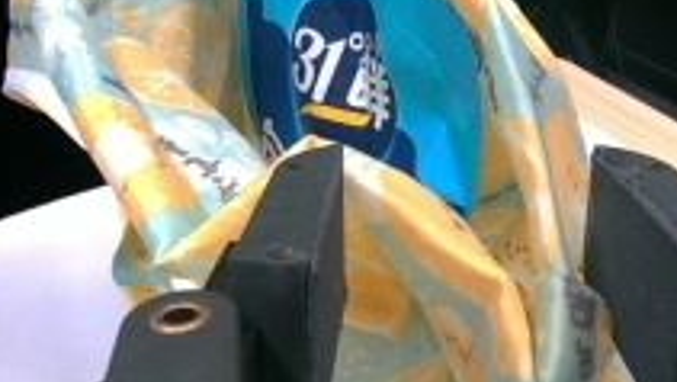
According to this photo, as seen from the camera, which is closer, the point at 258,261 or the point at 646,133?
the point at 258,261

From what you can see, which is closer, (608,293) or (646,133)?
(608,293)

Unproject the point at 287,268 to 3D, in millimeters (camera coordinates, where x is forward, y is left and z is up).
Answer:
(71, 5, -8)

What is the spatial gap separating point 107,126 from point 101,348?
276 mm

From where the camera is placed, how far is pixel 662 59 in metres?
1.631

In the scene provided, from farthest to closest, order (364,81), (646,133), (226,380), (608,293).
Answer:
1. (646,133)
2. (364,81)
3. (608,293)
4. (226,380)

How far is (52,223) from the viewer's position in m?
0.508

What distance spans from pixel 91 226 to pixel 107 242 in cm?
2.4

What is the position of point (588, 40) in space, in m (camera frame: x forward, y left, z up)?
(1.595, -0.596, 0.359)

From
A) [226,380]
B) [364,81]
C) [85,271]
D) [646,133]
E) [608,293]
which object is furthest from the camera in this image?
[646,133]

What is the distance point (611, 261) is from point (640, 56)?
176.7cm

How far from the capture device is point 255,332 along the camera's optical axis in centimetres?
7.3

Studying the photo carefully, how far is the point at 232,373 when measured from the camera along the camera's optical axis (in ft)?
0.202

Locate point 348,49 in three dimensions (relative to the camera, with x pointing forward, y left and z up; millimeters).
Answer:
(231, -4, 47)

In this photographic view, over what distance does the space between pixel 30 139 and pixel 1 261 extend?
0.795 metres

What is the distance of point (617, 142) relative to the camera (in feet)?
1.876

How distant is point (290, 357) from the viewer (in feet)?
0.241

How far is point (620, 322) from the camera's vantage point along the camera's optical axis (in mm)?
87

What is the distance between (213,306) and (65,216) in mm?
478

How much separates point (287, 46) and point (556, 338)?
0.593 ft

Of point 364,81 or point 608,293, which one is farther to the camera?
point 364,81

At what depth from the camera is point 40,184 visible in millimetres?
1263

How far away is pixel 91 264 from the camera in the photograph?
0.474 meters
